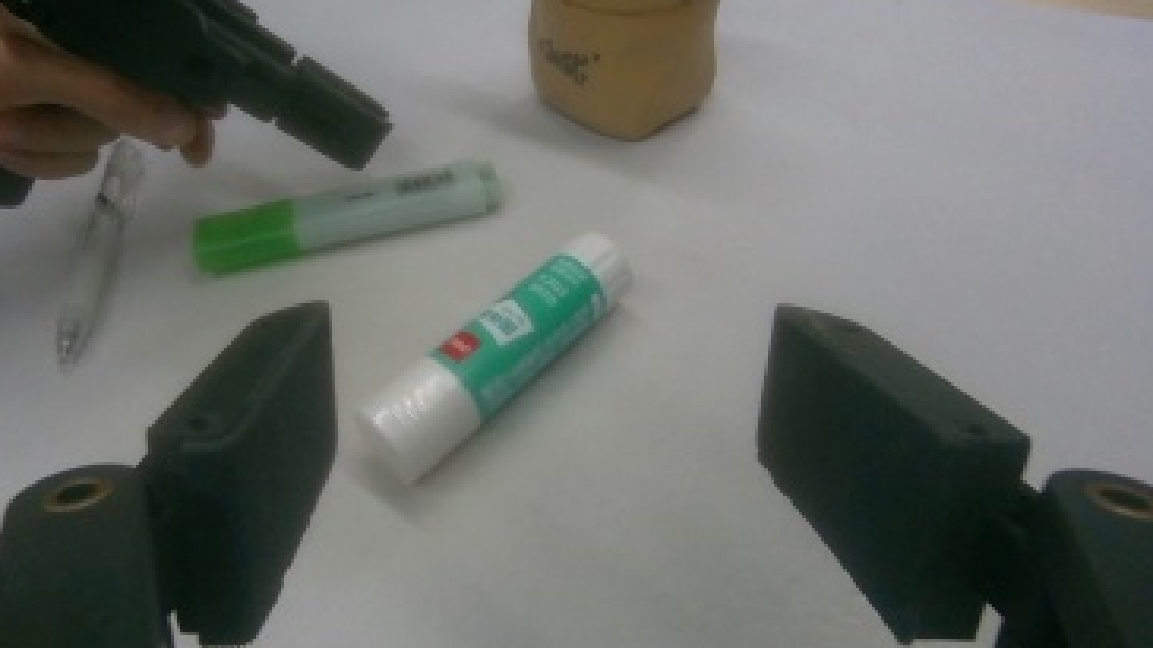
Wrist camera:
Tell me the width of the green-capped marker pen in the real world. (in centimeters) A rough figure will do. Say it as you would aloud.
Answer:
two centimetres
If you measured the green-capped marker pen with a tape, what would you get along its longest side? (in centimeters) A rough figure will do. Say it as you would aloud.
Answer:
twelve centimetres
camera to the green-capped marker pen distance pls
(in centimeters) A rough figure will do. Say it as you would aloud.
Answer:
twenty-seven centimetres
